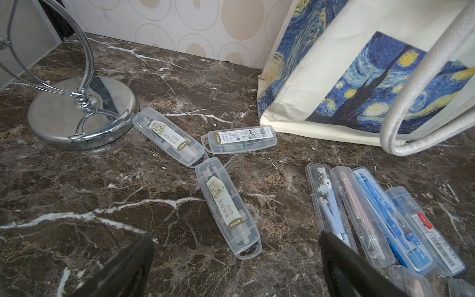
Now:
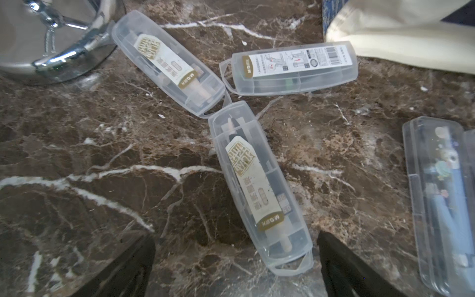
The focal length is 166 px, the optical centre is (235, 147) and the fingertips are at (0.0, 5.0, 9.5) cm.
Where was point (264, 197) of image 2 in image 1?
[230, 210]
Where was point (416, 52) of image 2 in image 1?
[307, 130]
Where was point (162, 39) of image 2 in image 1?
[165, 123]
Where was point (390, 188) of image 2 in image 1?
[302, 203]
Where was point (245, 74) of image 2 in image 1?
[216, 142]
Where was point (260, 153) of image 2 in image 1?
[227, 186]
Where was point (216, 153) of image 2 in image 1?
[200, 188]
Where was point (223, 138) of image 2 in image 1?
[204, 178]
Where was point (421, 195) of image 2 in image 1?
[316, 204]
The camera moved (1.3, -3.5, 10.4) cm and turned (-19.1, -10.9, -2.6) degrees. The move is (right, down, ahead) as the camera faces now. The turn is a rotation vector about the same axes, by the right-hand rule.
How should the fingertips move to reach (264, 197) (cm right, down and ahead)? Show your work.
In image 1: (230, 210)
Lens distortion: small, but non-square pixels can throw off triangulation
Depth ≈ 13.3 cm
Right of the camera ≈ 2.3 cm
Down from the camera ≈ 3.7 cm
From the fingertips = (right, down, depth) − fingertips = (2.3, 3.7, 13.3) − (0.0, 5.0, 9.5) = (2.3, -1.3, 3.8) cm
Is that point where the fingertips would close? no
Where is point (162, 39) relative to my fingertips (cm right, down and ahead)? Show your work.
In image 1: (165, 123)
Lens distortion: small
With the camera's turn undone = (165, 123) rotated by (19.1, 10.9, 2.6) degrees = (197, 62)
Parallax in x = 197 − 162 = 35 px
Pixels from centre = 197 − 235 = -38 px
Depth = (focal length × move right − pixels from centre × move ahead) / parallax = (166 × 1.3 − (-38) × 10.4) / 35 = (215.8 − (-395.2)) / 35 = 611 / 35 = 17.5 cm
Right of the camera ≈ -7.7 cm
Down from the camera ≈ -10.7 cm
From the fingertips = (right, down, depth) − fingertips = (-7.7, -10.7, 17.5) − (0.0, 5.0, 9.5) = (-7.7, -15.7, 8.0) cm
Is that point where the fingertips would close? no
